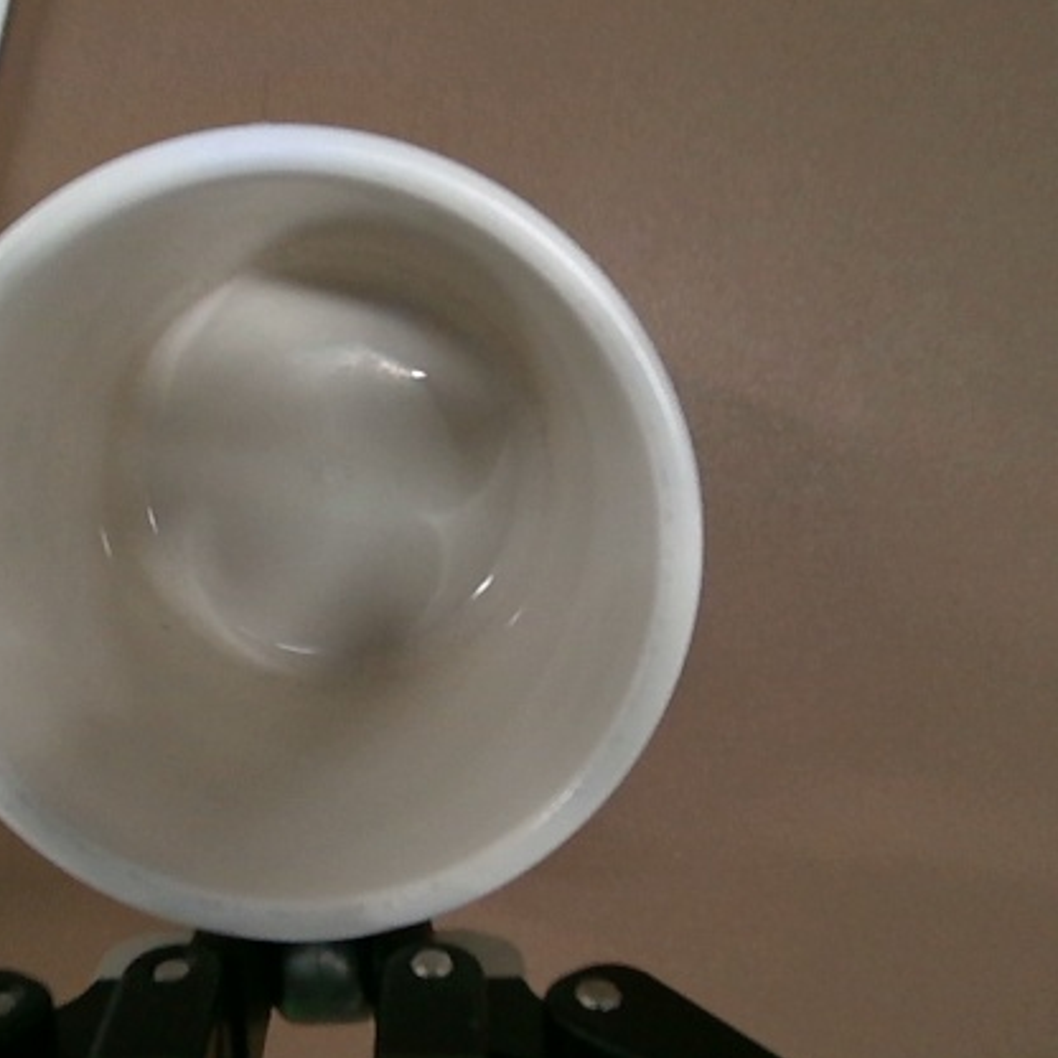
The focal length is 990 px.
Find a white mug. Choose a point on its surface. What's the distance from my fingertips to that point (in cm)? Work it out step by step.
Where the fingertips would meet: at (327, 886), depth ≈ 16.4 cm
White mug: at (293, 517), depth ≈ 19.7 cm
Ahead = object depth - fingertip depth = 19.7 - 16.4 = 3.3 cm
Right of the fingertips ≈ -0.9 cm
Down from the fingertips ≈ -6.2 cm
Straight-line distance = sqrt(ahead^2 + right^2 + down^2) = sqrt(3.3^2 + (-0.9)^2 + (-6.2)^2) = 7.1 cm
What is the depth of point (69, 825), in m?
0.130
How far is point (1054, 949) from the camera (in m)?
0.209
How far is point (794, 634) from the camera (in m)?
0.202
